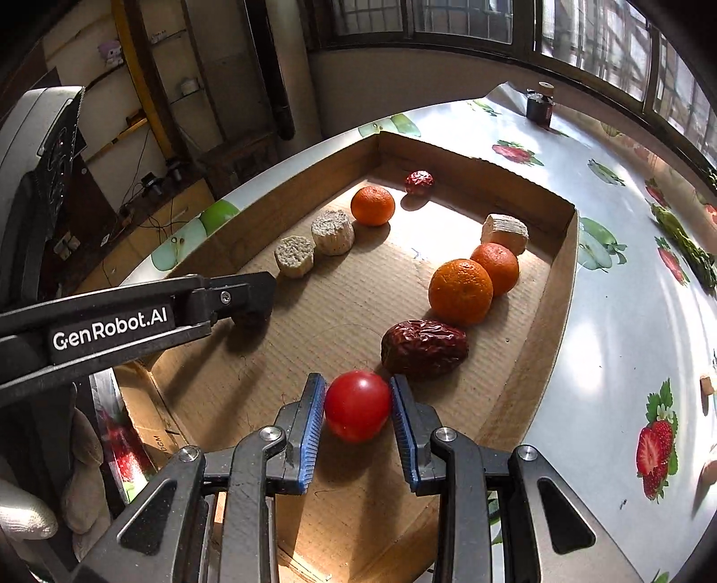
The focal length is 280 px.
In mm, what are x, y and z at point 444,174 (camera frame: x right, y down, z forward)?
(82, -123, 220)

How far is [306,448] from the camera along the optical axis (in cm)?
7.6

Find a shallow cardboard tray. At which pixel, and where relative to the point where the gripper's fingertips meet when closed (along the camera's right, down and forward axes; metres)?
(556, 287), offset (0.125, -0.050, 0.009)

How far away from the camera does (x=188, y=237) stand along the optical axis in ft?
0.67

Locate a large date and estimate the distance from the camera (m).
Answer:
[424, 348], 0.119 m

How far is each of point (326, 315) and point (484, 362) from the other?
95mm

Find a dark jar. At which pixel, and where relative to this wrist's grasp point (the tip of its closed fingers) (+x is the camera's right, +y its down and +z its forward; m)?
[539, 107], offset (0.363, -0.434, 0.206)

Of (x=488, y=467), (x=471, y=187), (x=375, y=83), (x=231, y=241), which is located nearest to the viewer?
(x=488, y=467)

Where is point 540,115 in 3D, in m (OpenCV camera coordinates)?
(0.371, -0.388, 0.348)

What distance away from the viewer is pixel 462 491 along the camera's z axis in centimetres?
5.4

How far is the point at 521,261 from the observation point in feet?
0.56

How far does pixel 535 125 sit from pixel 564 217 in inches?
15.36

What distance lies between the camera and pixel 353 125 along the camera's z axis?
60.53 inches

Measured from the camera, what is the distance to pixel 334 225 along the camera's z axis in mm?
175

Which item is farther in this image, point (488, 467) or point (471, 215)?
point (471, 215)

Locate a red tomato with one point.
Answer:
[357, 405]

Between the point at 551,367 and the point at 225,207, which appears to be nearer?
the point at 551,367

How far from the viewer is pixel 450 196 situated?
215 millimetres

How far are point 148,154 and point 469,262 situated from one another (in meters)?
1.95

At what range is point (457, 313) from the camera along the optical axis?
133mm

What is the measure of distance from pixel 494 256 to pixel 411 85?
1.48m
